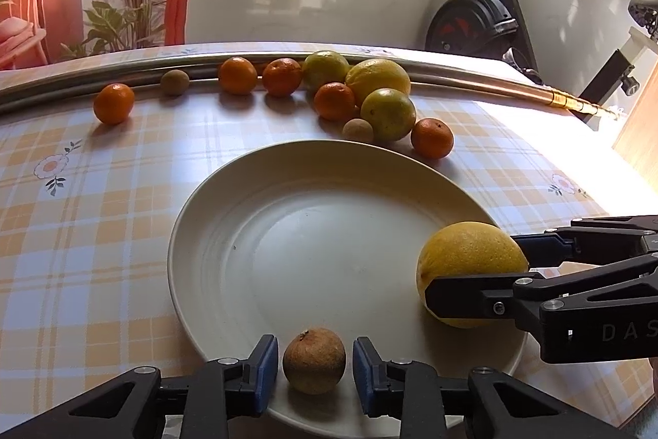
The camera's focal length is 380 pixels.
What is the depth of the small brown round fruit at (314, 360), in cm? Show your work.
Actual size ≈ 2.6 cm
Endpoints: (314, 327), (314, 394)
Size in the image = 394 - 327 = 67 px
Distance from the camera = focal length × actual size / size in the image = 380 × 2.6 / 67 = 14.7 cm
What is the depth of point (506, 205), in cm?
29.0
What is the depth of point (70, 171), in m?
0.242
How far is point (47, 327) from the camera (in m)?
0.164
